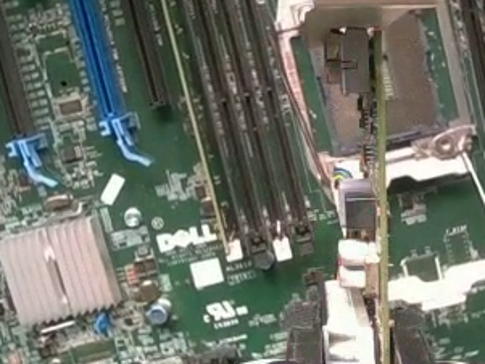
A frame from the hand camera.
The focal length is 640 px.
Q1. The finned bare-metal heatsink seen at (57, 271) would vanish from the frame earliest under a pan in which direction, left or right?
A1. right

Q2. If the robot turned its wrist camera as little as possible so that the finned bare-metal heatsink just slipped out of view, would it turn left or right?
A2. right

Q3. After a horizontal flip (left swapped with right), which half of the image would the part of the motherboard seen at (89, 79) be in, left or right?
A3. right

